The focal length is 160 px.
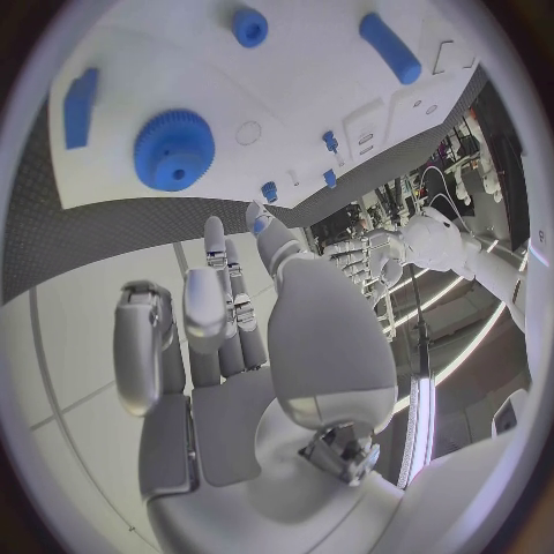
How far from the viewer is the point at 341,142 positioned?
17.4cm

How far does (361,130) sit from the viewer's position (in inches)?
5.80

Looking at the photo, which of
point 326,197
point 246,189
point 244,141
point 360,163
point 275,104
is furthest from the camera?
point 326,197

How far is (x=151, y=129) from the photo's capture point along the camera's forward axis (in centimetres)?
6.1

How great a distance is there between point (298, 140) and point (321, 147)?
0.152 ft

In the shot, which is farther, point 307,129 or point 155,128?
point 307,129

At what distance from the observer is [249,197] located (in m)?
0.239

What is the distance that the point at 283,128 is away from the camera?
0.411 feet

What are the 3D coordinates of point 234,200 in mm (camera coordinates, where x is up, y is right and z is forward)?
(95, -57, 227)

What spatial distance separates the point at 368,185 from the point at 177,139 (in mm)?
574

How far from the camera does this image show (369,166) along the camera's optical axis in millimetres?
294

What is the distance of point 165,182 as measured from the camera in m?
0.090

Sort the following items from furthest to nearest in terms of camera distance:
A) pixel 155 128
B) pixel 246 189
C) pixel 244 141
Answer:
pixel 246 189 → pixel 244 141 → pixel 155 128

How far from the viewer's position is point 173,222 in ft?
0.643

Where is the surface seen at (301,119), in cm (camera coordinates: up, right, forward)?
(12.1, 2.9, 12.0)

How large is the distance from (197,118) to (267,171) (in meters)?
0.121

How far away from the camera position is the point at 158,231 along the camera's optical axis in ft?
0.629

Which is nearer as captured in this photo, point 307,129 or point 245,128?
point 245,128

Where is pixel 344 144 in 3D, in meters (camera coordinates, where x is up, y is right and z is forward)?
(0.154, 0.105, 0.182)

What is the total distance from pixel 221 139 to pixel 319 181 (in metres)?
0.231

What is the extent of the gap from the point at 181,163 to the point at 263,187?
146mm

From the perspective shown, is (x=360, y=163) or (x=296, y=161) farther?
(x=360, y=163)

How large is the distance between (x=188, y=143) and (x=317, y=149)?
16.5 centimetres
